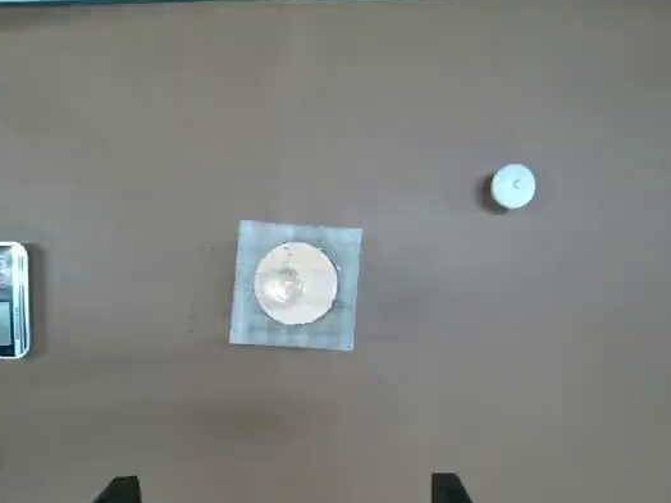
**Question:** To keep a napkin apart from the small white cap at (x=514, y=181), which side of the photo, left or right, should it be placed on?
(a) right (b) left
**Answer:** (b)

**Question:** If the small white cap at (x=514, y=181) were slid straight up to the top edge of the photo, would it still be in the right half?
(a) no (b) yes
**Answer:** (b)

